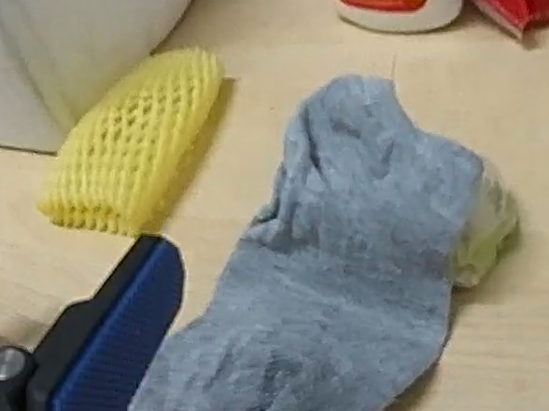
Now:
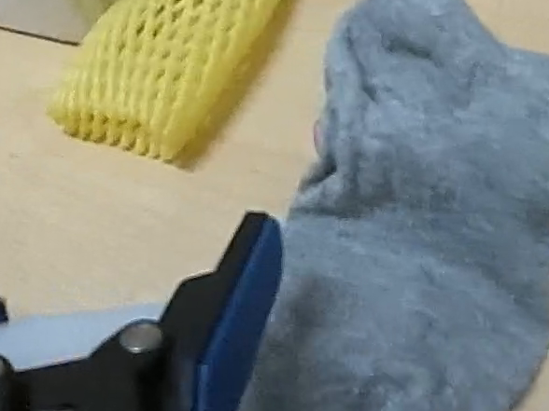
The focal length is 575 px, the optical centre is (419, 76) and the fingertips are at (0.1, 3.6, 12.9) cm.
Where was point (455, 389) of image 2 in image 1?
[341, 378]
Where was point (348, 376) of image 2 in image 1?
[257, 362]
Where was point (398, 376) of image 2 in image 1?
[292, 363]
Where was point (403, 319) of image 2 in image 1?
[305, 323]
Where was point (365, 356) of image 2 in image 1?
[269, 346]
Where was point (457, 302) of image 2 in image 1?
[357, 317]
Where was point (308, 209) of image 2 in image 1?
[252, 240]
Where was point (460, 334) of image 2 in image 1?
[353, 338]
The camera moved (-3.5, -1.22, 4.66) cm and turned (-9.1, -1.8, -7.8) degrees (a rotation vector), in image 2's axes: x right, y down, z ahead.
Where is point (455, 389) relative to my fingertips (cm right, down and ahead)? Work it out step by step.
In image 1: (341, 378)
Lens distortion: noticeable, but triangulation still works here
Without the rotation = (341, 378) rotated by (9.1, 1.8, 7.8) degrees = (332, 258)
Disparity in y = 258 − 389 = -131 px
Pixels from centre = 258 − 76 = 182 px
Depth = (focal length × move down − pixels from centre × move ahead) / disparity = (575 × (-1.22) − 182 × 4.66) / (-131) = (-701.5 − 848.12) / (-131) = -1549.62 / (-131) = 11.8 cm
Right of the camera ≈ 0.8 cm
Down from the camera ≈ 7.2 cm
Offset = (right, down, depth) − fingertips = (0.8, 7.2, 11.8) − (0.1, 3.6, 12.9) = (0.7, 3.6, -1.1) cm
Between the fingers? no
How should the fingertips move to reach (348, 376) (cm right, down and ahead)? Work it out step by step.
In image 1: (257, 362)
Lens distortion: noticeable, but triangulation still works here
Without the rotation = (257, 362) rotated by (9.1, 1.8, 7.8) degrees = (256, 233)
Disparity in y = 233 − 376 = -143 px
Pixels from centre = 233 − 76 = 157 px
Depth = (focal length × move down − pixels from centre × move ahead) / disparity = (575 × (-1.22) − 157 × 4.66) / (-143) = (-701.5 − 731.62) / (-143) = -1433.12 / (-143) = 10.0 cm
Right of the camera ≈ -1.4 cm
Down from the camera ≈ 5.8 cm
Offset = (right, down, depth) − fingertips = (-1.4, 5.8, 10.0) − (0.1, 3.6, 12.9) = (-1.5, 2.2, -2.9) cm
Between the fingers? maybe
